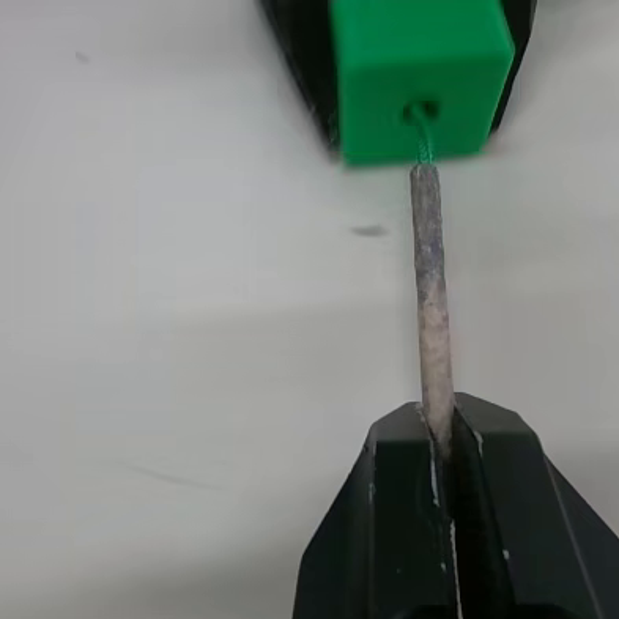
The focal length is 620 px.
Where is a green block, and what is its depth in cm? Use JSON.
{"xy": [435, 54], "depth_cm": 9.9}
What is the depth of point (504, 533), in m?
0.064
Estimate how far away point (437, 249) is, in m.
0.103
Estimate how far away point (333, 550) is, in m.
0.067
